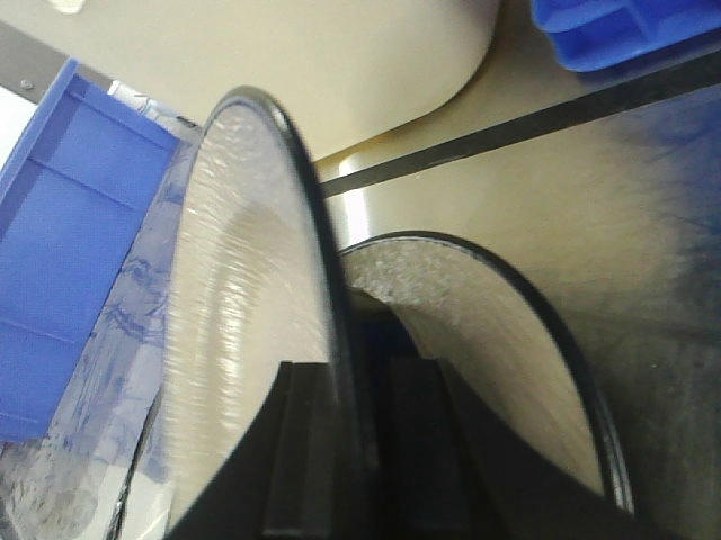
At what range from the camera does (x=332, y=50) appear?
0.318 metres

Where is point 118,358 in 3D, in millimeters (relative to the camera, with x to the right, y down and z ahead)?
(-260, 115, 607)

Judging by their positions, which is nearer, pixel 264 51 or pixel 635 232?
pixel 635 232

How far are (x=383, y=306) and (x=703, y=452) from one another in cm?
11.4

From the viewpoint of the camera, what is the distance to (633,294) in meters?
0.199

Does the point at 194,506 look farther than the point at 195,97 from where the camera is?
No

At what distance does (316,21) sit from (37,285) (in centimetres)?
55.0

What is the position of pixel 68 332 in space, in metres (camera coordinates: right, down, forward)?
(-0.362, 0.100, 0.699)

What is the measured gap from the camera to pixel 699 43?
0.734ft

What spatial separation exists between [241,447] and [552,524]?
4.8cm

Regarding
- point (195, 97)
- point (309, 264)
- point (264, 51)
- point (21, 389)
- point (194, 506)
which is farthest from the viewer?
point (21, 389)

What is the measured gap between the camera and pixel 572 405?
0.583 ft

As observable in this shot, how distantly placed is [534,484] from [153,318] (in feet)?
1.852

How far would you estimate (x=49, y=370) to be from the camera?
0.684 m

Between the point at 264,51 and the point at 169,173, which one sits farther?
the point at 169,173

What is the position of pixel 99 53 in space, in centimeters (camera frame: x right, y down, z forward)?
(-16.0, -12.3, 34.6)

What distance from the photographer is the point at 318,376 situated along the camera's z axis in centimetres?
10.7

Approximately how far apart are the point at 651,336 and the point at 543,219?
0.246 ft

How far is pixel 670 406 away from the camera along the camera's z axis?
0.569 feet

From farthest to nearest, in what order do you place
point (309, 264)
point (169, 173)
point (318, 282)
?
point (169, 173) > point (309, 264) > point (318, 282)

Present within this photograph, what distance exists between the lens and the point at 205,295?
24.2cm

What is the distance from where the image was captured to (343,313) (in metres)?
0.095

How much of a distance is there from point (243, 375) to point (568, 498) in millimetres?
173
